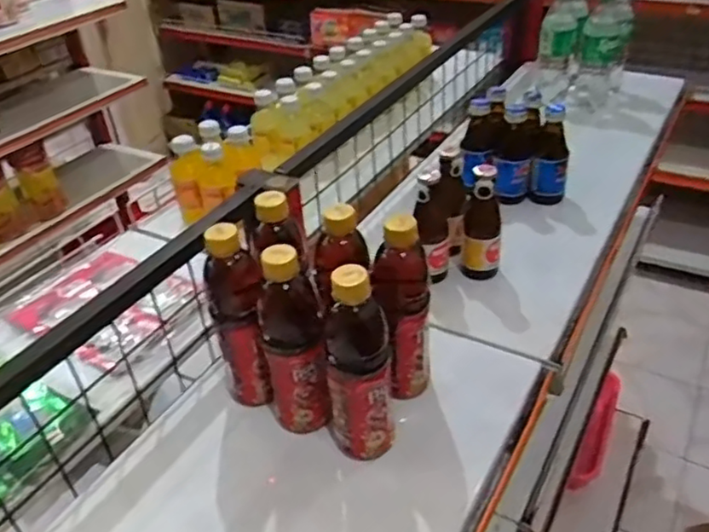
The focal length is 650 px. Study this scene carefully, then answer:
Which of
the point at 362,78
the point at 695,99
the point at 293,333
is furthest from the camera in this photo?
the point at 695,99

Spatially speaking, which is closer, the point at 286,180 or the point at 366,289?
the point at 366,289

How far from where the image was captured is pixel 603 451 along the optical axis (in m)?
1.658

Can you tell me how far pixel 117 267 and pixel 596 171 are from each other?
2.638ft

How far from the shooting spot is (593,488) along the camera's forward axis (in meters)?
1.577

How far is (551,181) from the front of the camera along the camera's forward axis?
0.878 metres

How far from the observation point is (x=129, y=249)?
2.886 feet

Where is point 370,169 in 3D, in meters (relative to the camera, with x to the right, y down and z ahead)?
(0.023, -0.139, 0.928)

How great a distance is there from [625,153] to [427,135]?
324mm

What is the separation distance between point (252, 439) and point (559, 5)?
0.872 m

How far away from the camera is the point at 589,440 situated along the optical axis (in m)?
1.616

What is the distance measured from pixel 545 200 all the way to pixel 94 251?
622 mm

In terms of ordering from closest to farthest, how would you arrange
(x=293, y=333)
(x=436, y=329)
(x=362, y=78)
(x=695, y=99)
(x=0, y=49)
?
(x=293, y=333)
(x=436, y=329)
(x=362, y=78)
(x=0, y=49)
(x=695, y=99)

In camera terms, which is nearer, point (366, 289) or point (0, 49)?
point (366, 289)

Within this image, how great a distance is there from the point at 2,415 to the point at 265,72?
7.861 feet

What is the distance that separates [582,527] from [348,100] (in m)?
1.105

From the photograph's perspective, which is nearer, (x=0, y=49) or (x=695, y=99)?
(x=0, y=49)

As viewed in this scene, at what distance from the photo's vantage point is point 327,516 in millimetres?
550

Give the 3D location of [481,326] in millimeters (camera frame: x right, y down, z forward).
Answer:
(140, 66, 715)

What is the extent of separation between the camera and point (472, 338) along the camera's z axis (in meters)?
0.704

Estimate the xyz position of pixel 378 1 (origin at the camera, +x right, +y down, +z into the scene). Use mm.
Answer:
(80, -877, 2145)

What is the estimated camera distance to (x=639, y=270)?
2175mm

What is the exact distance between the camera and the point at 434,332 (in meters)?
0.718
